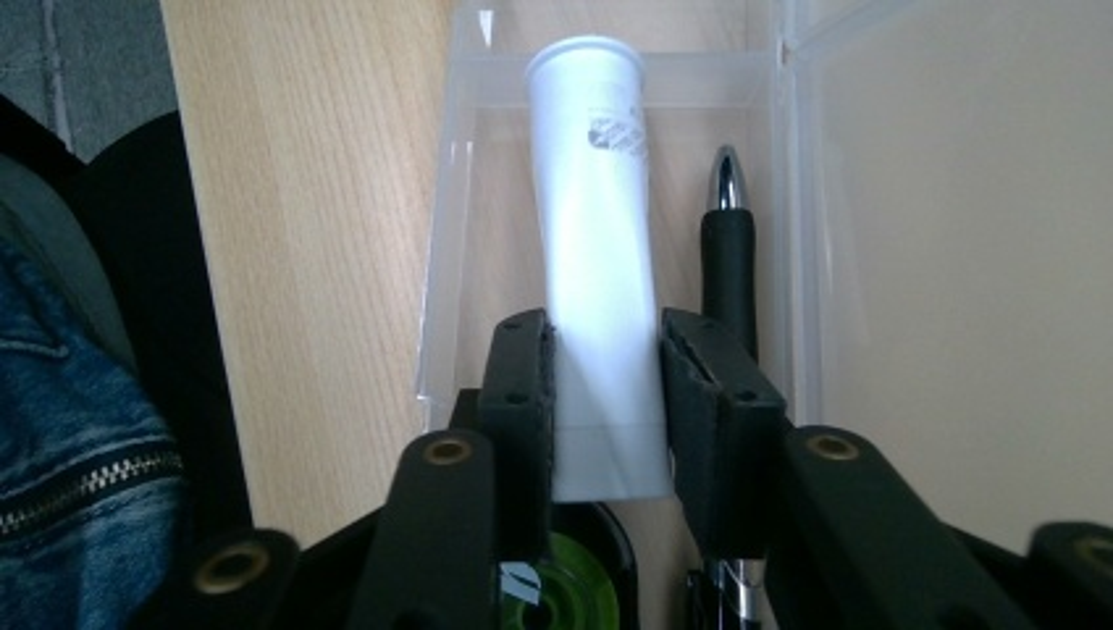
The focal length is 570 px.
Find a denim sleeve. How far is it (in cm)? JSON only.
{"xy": [90, 463], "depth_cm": 16.1}
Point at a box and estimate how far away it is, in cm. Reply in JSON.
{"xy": [909, 114], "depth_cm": 13.3}
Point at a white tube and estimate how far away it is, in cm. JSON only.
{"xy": [586, 72], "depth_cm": 9.7}
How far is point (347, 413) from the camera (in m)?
0.132
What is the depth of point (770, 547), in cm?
7.6
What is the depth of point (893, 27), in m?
0.138
